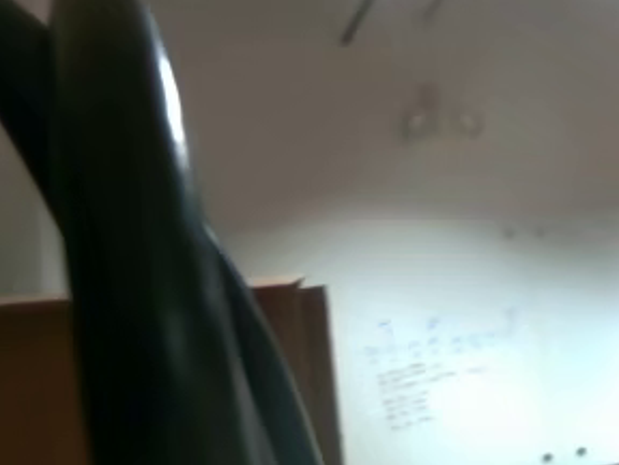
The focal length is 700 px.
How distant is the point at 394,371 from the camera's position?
2529mm

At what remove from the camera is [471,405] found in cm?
255.4

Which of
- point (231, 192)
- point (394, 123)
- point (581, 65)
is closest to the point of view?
point (231, 192)

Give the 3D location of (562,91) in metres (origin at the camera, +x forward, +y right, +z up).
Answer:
(2.903, 1.069, 0.594)

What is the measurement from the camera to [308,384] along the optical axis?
825 mm

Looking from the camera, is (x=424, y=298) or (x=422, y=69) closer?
(x=424, y=298)

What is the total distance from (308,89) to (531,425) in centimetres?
153.8

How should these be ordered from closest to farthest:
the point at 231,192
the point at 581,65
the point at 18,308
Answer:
the point at 18,308 → the point at 231,192 → the point at 581,65

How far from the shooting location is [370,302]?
2.565 m

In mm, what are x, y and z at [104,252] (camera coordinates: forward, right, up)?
(67, -19, -2)

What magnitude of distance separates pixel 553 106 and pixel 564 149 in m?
0.189

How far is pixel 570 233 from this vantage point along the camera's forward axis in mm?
2777

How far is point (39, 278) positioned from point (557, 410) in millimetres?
1907

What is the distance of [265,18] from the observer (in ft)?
8.941

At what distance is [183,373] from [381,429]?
2524 millimetres

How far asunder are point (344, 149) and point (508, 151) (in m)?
0.683

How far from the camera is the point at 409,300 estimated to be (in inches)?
102.21

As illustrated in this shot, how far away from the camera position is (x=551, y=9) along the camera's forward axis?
2974mm

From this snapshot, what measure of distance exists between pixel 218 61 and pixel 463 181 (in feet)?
3.416

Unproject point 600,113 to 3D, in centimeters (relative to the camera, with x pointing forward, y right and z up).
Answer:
(291.8, 124.5, 50.9)

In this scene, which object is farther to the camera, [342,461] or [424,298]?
[424,298]

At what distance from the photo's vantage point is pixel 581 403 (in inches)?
103.67

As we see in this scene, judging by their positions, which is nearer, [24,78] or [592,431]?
[24,78]
